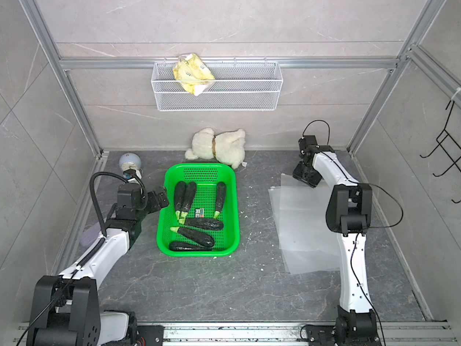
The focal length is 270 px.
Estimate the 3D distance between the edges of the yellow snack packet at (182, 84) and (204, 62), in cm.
11.2
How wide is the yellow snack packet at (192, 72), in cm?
12.8
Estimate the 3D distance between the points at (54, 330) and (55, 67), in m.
0.843
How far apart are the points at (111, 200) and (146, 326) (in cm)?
49.4
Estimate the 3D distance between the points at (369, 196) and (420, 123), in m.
0.408
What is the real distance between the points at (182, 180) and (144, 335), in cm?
54.0
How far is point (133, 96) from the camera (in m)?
1.053
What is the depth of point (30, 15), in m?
0.803
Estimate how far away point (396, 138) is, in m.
1.003
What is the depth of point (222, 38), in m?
0.884
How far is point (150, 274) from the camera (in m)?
0.878
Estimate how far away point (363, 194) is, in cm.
67.7
